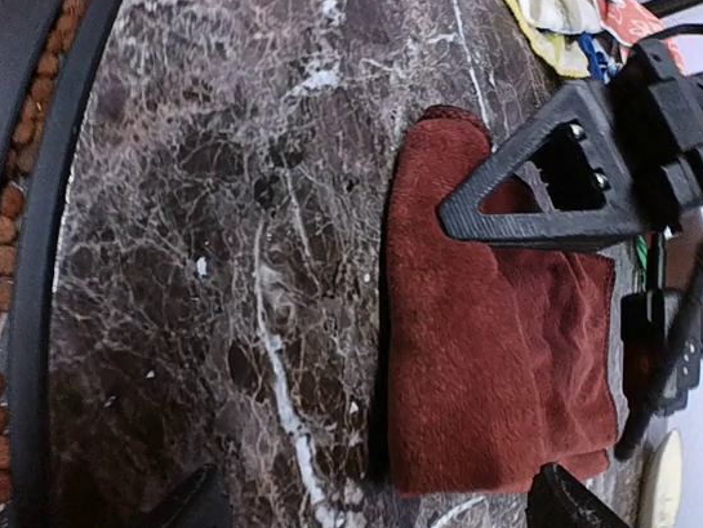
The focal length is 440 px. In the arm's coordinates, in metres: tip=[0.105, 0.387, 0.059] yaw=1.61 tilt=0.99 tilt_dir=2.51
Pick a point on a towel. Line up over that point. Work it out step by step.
Towel: at (492, 356)
Going straight down, the gripper lands at: (279, 463)
Offset right in the image: about 0.050 m
Offset up in the image: about 0.034 m
Image right, in the arm's axes = (cos(yaw), sin(yaw)) = (cos(1.61), sin(1.61)) = (-0.039, 0.999)
Image up, in the arm's axes = (-sin(yaw), cos(yaw)) = (-0.999, -0.039)
Move = offset right * image right + offset up * image up = 0.050 * (-0.039, 0.999) + 0.034 * (-0.999, -0.039) = (-0.036, 0.049) m
Goal = tip + move = (0.105, 0.387) + (-0.036, 0.049) = (0.069, 0.436) m
Length of the move = sqrt((-0.036)^2 + 0.049^2) = 0.061 m
Lined up already (within 0.02 m)? 0.061 >= 0.02, so no
